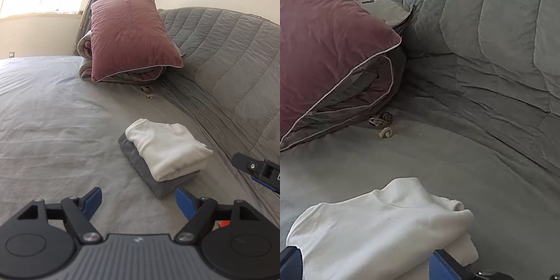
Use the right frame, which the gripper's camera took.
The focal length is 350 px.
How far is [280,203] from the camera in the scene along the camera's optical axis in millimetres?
600

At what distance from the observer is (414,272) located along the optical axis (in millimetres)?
310

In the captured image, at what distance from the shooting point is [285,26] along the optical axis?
668mm

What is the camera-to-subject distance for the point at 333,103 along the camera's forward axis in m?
0.906

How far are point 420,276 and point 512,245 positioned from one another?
0.137 meters

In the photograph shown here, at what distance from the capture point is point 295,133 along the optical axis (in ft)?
2.881

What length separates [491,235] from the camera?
416 mm

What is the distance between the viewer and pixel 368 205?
0.399 m

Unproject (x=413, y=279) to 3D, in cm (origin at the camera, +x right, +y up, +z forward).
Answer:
(-0.3, -13.1, 30.9)

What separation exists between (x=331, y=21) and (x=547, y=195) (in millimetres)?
506

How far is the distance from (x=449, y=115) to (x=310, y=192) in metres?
0.338

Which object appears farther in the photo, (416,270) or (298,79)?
(298,79)

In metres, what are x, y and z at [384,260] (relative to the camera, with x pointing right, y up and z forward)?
(-0.031, -0.109, 0.300)

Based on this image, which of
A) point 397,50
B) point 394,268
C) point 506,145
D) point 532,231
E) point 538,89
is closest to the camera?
point 394,268

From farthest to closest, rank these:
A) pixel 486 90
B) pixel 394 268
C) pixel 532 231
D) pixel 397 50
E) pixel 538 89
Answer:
pixel 397 50
pixel 486 90
pixel 538 89
pixel 532 231
pixel 394 268

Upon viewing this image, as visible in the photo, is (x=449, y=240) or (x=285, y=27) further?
(x=285, y=27)

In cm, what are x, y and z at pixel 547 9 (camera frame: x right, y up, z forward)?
(18.4, 18.3, 44.0)

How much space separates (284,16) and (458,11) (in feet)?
1.197

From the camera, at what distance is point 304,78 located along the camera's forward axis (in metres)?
0.664

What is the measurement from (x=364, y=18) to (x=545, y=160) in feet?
1.409

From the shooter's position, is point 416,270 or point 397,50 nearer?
point 416,270

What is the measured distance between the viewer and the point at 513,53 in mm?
525

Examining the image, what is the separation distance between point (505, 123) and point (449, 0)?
282 mm
